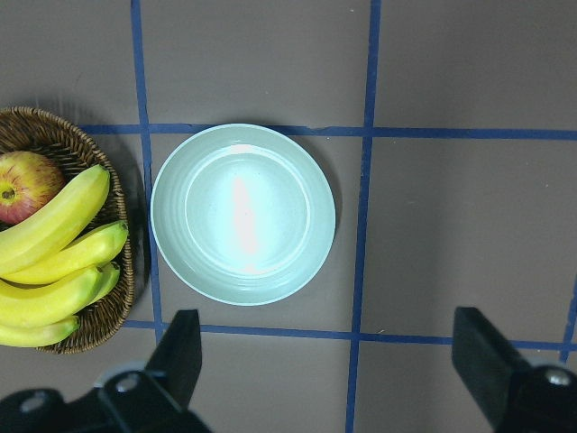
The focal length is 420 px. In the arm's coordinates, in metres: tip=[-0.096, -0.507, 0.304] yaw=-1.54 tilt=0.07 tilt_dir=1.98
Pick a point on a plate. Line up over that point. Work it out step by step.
Plate: pixel (174, 254)
Spot straight below the gripper: (330, 189)
Gap right in the picture ≈ -0.171 m
Gap up in the picture ≈ -0.072 m
Picture right, in the arm's axes = (cos(yaw), sin(yaw)) = (cos(-1.54), sin(-1.54)) = (0.031, -1.000)
Picture up, in the arm's axes = (-sin(yaw), cos(yaw)) = (1.000, 0.031)
Move = gap right · picture right + gap up · picture up = -0.171 · (0.031, -1.000) + (-0.072) · (1.000, 0.031) = (-0.077, 0.169) m
New position = tip + move = (-0.096, -0.507) + (-0.077, 0.169) = (-0.173, -0.338) m
Length of the move = √((-0.077)² + 0.169²) = 0.186 m
Lined up already (within 0.02 m)? 0.186 ≥ 0.02, so no
